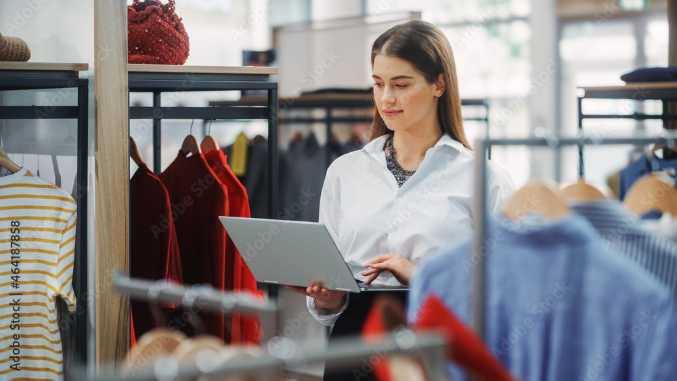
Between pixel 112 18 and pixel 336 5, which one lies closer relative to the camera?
pixel 112 18

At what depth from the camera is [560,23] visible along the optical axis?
4766 mm

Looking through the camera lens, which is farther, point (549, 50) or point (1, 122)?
point (549, 50)

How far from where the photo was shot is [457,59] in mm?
5109

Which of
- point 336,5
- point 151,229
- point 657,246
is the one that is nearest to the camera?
point 657,246

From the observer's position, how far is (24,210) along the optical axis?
196 centimetres

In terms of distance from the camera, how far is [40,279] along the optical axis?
1958mm

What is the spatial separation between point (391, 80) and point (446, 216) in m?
0.39

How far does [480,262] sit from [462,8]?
4629mm

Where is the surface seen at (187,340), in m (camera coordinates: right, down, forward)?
(-0.19, 0.18, 0.76)

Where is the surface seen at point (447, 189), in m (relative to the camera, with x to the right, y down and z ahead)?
(0.29, 0.00, 1.67)

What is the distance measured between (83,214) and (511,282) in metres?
1.59

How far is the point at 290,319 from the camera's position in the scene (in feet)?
13.5

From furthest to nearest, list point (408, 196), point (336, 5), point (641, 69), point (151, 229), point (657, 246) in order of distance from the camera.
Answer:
point (336, 5) > point (641, 69) > point (151, 229) > point (408, 196) > point (657, 246)

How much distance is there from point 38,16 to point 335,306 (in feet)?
5.52

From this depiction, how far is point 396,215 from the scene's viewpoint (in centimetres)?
167

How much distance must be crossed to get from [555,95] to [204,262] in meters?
3.50

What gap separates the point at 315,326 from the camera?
13.2 feet

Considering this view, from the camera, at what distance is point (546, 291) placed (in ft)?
2.82

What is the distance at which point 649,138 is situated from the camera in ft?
2.87

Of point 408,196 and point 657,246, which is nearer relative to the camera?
point 657,246

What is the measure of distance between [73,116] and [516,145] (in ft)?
5.07

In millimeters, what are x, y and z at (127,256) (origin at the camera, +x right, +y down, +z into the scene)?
(-630, 196, 1847)
